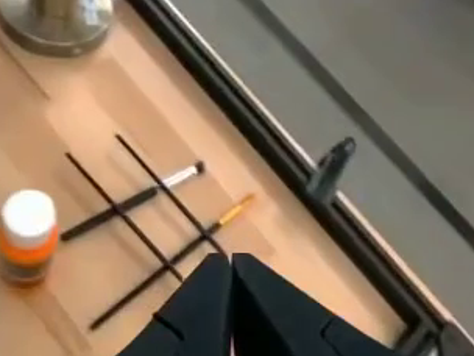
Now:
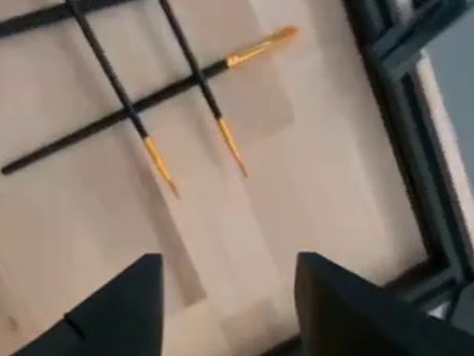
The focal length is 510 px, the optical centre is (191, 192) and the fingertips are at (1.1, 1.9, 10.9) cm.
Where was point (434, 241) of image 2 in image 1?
[405, 309]
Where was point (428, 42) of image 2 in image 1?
[337, 179]
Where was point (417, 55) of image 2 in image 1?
[333, 187]
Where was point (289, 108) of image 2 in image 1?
[268, 243]
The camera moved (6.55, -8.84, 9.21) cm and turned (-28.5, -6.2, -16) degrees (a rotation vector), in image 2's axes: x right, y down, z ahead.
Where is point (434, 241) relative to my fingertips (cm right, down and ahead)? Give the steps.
Same point in image 1: (405, 309)
Lens distortion: small
Corrected for the turn = (405, 309) rotated by (28.5, 6.2, 16) degrees = (462, 118)
Shift in y = 118 - 241 = -123 px
Pixels from centre = 118 - 192 = -74 px
Depth = (focal length * move down - pixels from centre * move ahead) / shift = (510 * (-8.84) - (-74) * 9.21) / (-123) = (-4508.4 - (-681.54)) / (-123) = -3826.86 / (-123) = 31.1 cm
Right of the camera = (x - centre x) * depth / focal length = (434 - 191) * 31.1 / 510 = 14.8 cm
Down from the camera = (y - centre y) * depth / focal length = (241 - 192) * 31.1 / 510 = 3.0 cm
From the fingertips = (right, down, depth) - fingertips = (14.8, 3.0, 31.1) - (1.1, 1.9, 10.9) = (13.7, 1.1, 20.2) cm
Between the fingers? no
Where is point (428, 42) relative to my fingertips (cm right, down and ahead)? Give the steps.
Same point in image 1: (337, 179)
Lens distortion: small
Corrected for the turn = (337, 179) rotated by (28.5, 6.2, 16) degrees = (460, -44)
Shift in y = -44 - 42 = -86 px
Pixels from centre = -44 - 192 = -236 px
Depth = (focal length * move down - pixels from centre * move ahead) / shift = (510 * (-8.84) - (-236) * 9.21) / (-86) = (-4508.4 - (-2173.56)) / (-86) = -2334.84 / (-86) = 27.1 cm
Right of the camera = (x - centre x) * depth / focal length = (428 - 191) * 27.1 / 510 = 12.6 cm
Down from the camera = (y - centre y) * depth / focal length = (42 - 192) * 27.1 / 510 = -8.0 cm
From the fingertips = (right, down, depth) - fingertips = (12.6, -8.0, 27.1) - (1.1, 1.9, 10.9) = (11.5, -9.9, 16.2) cm
Between the fingers? no
